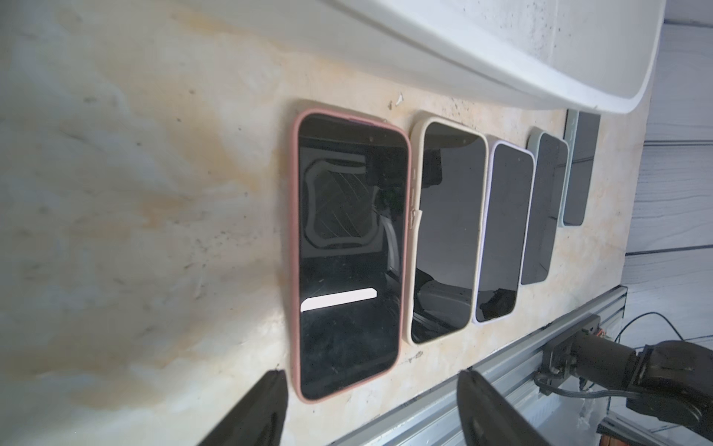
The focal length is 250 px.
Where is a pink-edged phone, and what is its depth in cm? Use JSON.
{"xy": [350, 168], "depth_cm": 13.7}
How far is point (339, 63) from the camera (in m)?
0.127
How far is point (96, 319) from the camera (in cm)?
9.2
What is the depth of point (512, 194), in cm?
22.7
